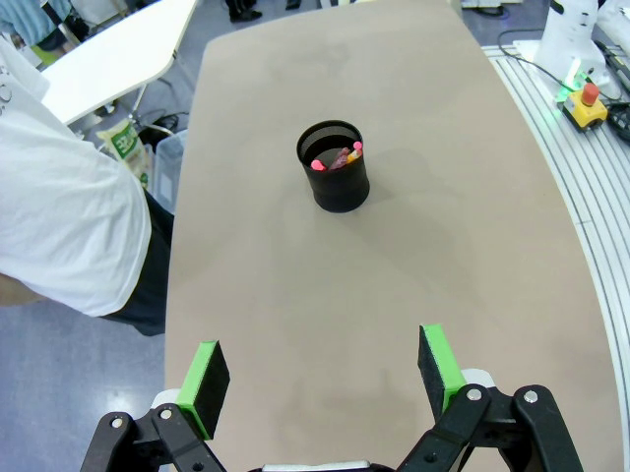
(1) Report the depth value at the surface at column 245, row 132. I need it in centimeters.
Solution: I'd estimate 60.4 cm.
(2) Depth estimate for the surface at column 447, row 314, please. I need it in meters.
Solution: Maybe 0.409 m.
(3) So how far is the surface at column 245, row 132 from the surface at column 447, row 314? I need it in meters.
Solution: They're about 0.446 m apart.
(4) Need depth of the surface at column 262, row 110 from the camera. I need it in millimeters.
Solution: 618 mm or so.
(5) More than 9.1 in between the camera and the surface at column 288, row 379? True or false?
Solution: True.
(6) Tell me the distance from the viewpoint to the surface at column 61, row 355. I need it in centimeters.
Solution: That's 161.8 cm.
